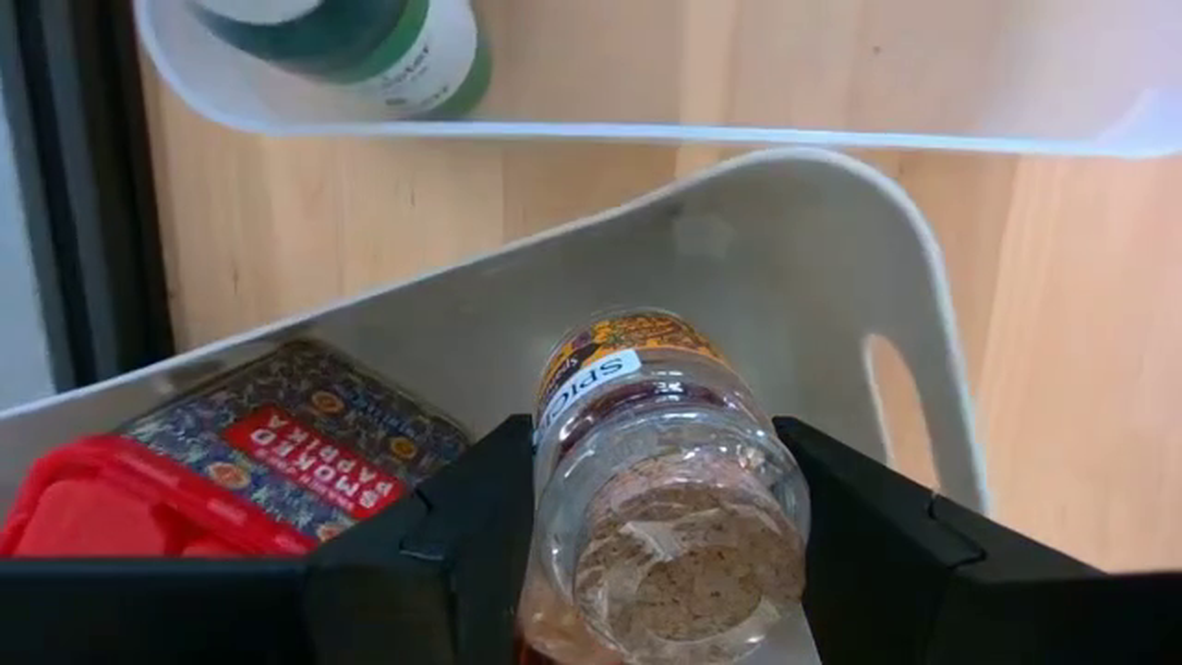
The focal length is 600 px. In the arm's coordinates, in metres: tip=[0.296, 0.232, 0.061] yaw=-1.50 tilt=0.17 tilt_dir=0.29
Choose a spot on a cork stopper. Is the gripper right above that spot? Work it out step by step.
Cork stopper: pixel (691, 553)
Spot straight below the gripper: (651, 442)
Gap right in the picture ≈ 0.003 m
Gap up in the picture ≈ -0.001 m
Picture right, in the arm's axes = (cos(yaw), sin(yaw)) = (cos(-1.50), sin(-1.50)) = (0.071, -0.997)
Picture up, in the arm's axes = (-sin(yaw), cos(yaw)) = (0.997, 0.071)
Move = gap right × picture right + gap up × picture up = 0.003 × (0.071, -0.997) + (-0.001) × (0.997, 0.071) = (-0.001, -0.003) m
Target = tip + move = (0.296, 0.232) + (-0.001, -0.003) = (0.295, 0.229) m
Length of the move = √((-0.001)² + (-0.003)²) = 0.003 m
Lined up (within 0.02 m)? 0.003 < 0.02, so yes
